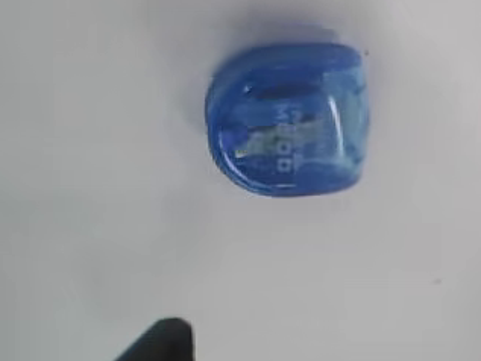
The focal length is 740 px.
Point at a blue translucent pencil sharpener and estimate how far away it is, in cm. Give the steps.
Position in the image: (286, 103)
Opposite edges: (207, 124), (368, 117)
Apparent span = √((368 − 207)² + (124 − 117)²) = 161 px
True span ≈ 3.8 cm
Depth = focal length × true span / apparent span = 740 × 3.8 / 161 = 17.5 cm
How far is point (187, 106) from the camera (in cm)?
18.8
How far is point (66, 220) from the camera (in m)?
0.193
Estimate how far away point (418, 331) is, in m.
0.235
